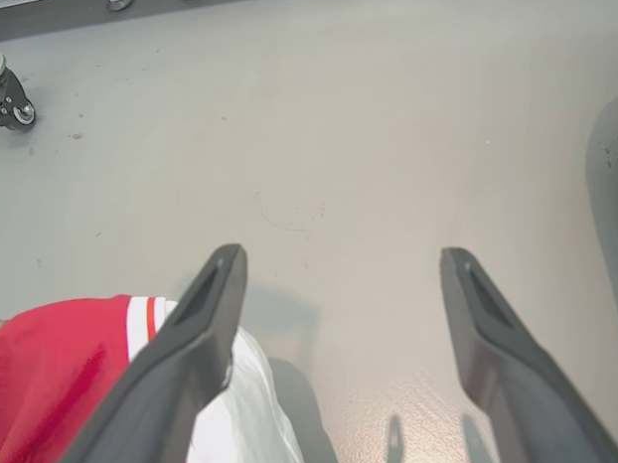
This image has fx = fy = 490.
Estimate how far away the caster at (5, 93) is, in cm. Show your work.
Real size: about 6.2 cm
Edges: (5, 70), (5, 127)
Size in pixels = 127 - 70 = 57 px
Depth = focal length * real size / size in pixels = 490 * 6.2 / 57 = 53.3 cm
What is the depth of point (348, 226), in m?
0.42
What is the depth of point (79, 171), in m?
0.52
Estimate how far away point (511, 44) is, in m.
0.47
